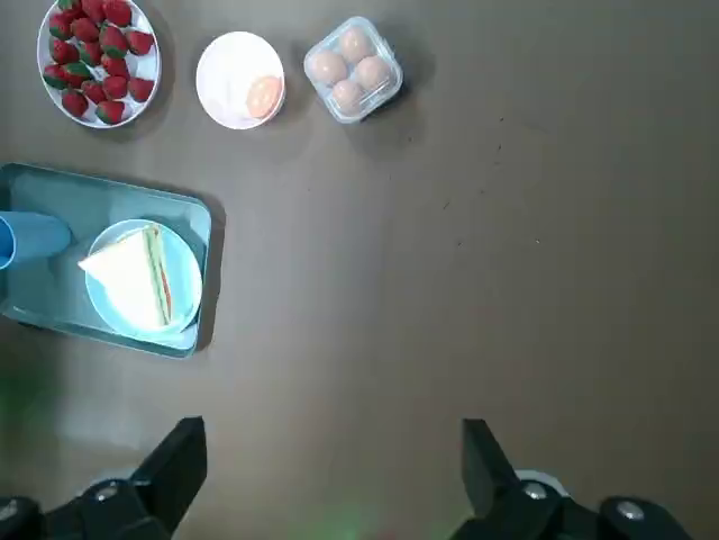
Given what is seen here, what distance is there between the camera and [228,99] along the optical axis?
58.7cm

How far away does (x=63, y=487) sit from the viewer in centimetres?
75.1

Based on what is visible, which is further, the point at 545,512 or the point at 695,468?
the point at 695,468

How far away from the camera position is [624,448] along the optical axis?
622 millimetres

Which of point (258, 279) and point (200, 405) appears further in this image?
point (200, 405)

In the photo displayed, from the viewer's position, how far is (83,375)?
0.708m

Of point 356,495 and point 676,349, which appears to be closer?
point 676,349

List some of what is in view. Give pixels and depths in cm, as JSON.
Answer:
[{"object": "tray", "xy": [67, 326], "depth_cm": 68.5}]

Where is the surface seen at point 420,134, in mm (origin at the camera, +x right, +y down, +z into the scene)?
(80, -183, 580)

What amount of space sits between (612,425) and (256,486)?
1.817ft

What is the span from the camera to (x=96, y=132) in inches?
24.98

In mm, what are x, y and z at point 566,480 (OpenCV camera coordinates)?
(306, 310, 641)

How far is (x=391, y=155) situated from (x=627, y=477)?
575 mm

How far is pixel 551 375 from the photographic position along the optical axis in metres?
0.616

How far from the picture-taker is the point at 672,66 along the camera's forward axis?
0.530m

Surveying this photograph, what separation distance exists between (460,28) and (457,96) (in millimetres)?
82

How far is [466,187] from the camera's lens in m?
0.585

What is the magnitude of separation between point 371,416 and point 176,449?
1.876 feet
